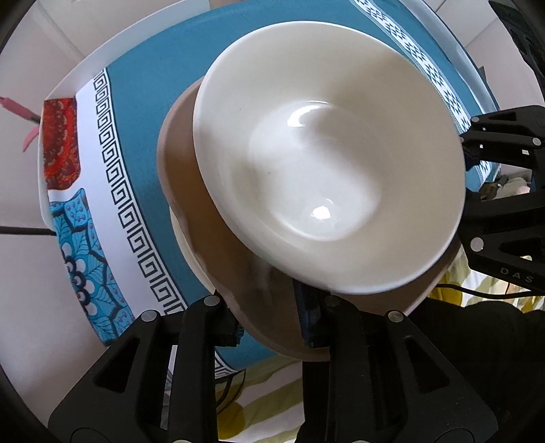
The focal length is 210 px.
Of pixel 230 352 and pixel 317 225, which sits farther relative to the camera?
pixel 230 352

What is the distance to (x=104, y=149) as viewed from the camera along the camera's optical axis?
15.6 cm

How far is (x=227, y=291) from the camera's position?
0.078 meters

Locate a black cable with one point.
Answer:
(477, 293)

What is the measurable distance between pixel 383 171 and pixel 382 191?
0.044 ft

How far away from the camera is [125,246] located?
0.157 m

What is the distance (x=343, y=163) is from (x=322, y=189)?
0.023 meters

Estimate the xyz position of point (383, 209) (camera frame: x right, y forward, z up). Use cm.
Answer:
(7.2, 12.2, 0.4)

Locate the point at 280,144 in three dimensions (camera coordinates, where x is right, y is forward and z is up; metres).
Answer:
(0.006, 0.126, 0.043)

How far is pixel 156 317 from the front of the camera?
0.066 meters

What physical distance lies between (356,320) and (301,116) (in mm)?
119

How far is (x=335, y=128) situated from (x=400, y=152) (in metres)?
0.046

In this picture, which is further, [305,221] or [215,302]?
[305,221]

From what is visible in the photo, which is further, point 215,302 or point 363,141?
point 363,141

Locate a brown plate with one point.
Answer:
[191, 191]

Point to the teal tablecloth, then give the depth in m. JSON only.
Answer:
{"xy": [142, 102], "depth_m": 0.158}

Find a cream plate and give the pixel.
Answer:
(185, 244)

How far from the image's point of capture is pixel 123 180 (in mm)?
158

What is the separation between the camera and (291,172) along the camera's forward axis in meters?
0.129

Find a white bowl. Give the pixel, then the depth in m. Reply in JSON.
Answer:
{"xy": [324, 153], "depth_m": 0.130}

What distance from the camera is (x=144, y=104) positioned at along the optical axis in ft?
0.521

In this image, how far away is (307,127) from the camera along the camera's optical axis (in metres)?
0.127
